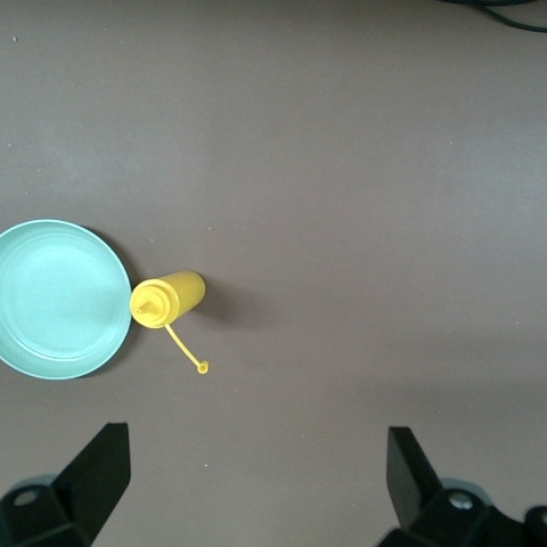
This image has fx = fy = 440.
How much does the wrist need to advance for the fingertips to be even with the yellow squeeze bottle? Measure in m.
Answer:
around 0.256 m
is the yellow squeeze bottle on the gripper's right side
Answer yes or no.
Answer:
no
If I want the jaws centered on the yellow squeeze bottle vertically in the wrist view, how far up or down do I go? Measure in m.
Answer:
0.008 m up
